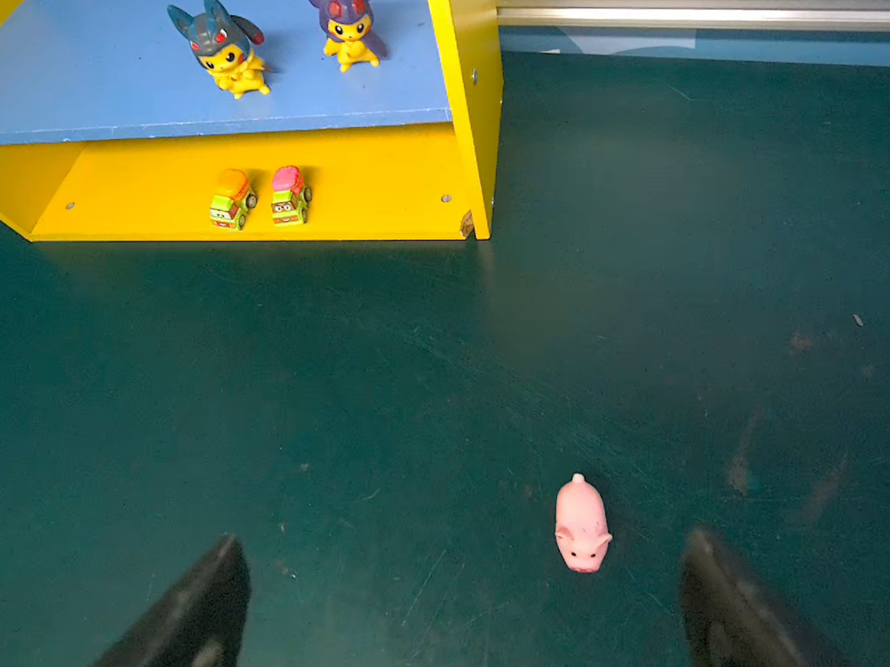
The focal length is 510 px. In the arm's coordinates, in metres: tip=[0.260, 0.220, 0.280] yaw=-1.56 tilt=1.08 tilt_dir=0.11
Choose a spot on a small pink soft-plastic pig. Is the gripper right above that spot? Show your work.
Small pink soft-plastic pig: pixel (581, 534)
Going straight down, the gripper lands at: (527, 634)
Offset right in the image ≈ 0.038 m
Offset up in the image ≈ 0.048 m
Image right, in the arm's axes = (cos(yaw), sin(yaw)) = (cos(-1.56), sin(-1.56)) = (0.011, -1.000)
Image up, in the arm's axes = (-sin(yaw), cos(yaw)) = (1.000, 0.011)
Move = offset right × image right + offset up × image up = 0.038 × (0.011, -1.000) + 0.048 × (1.000, 0.011) = (0.048, -0.037) m
New position = tip + move = (0.260, 0.220) + (0.048, -0.037) = (0.308, 0.183) m
Distance to move = √(0.048² + (-0.037)²) = 0.061 m
Lined up (within 0.02 m)? 0.061 ≥ 0.02, so no
